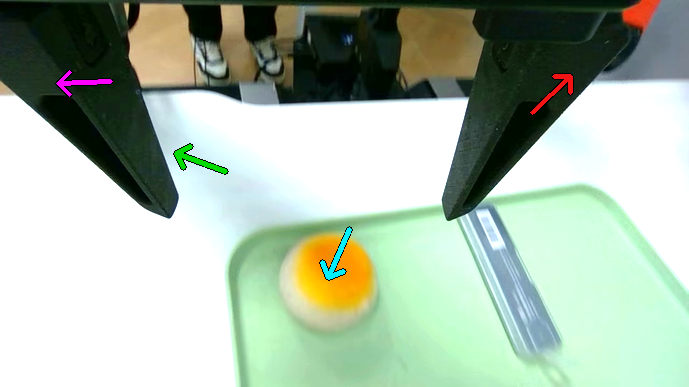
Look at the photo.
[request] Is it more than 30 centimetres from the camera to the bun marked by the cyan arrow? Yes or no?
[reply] No
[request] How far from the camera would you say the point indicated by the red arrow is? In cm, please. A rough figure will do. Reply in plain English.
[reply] The picture puts the point indicated by the red arrow at a depth of 7 centimetres.
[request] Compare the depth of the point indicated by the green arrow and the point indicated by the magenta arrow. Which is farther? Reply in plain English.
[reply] Ranking the point indicated by the green arrow and the point indicated by the magenta arrow by depth, the farther comes out as the point indicated by the green arrow.
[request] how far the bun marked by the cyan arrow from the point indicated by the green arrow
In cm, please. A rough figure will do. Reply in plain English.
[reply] Measured in 3D, the distance from the bun marked by the cyan arrow to the point indicated by the green arrow is 17 centimetres.
